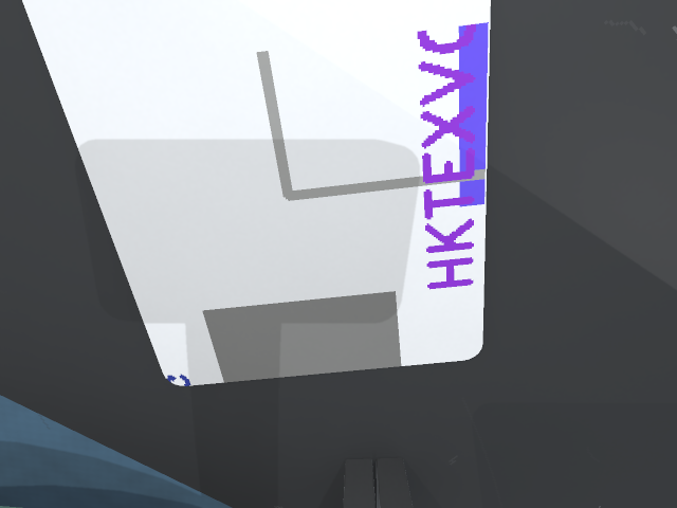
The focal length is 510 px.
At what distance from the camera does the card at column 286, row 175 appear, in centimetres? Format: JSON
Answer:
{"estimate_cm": 7.0}
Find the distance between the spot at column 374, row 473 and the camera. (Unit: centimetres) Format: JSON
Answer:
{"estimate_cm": 10.1}
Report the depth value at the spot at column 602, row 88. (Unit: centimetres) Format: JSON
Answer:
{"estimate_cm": 6.5}
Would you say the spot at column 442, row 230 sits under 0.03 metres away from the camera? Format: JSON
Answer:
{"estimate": false}
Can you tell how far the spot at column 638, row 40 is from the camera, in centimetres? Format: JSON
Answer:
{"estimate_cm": 6.3}
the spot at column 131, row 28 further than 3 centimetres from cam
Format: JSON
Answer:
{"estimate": true}
